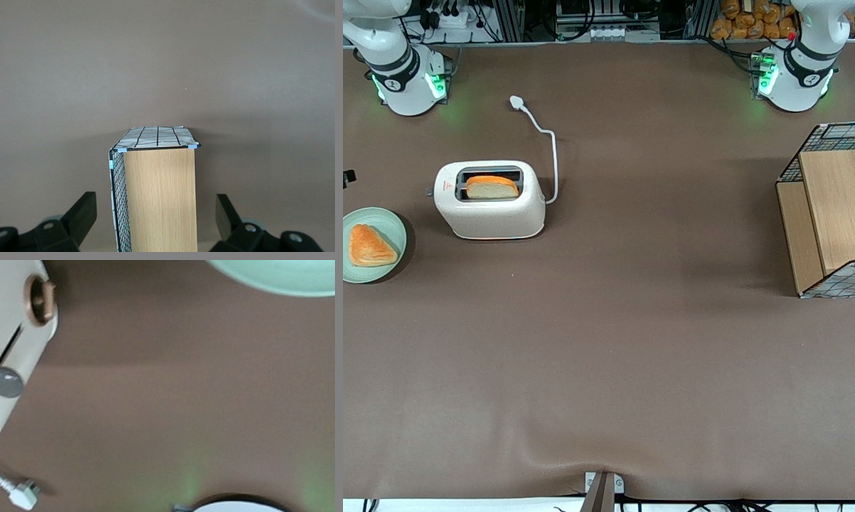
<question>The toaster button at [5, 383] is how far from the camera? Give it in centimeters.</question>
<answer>28.7 cm</answer>
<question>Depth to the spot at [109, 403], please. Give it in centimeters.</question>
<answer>49.4 cm</answer>
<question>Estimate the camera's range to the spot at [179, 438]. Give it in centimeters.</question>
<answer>51.7 cm</answer>
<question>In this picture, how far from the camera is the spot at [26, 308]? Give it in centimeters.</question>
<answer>34.1 cm</answer>
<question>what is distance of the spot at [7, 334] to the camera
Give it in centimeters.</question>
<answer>31.9 cm</answer>
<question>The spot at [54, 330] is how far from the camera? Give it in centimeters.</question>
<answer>40.8 cm</answer>
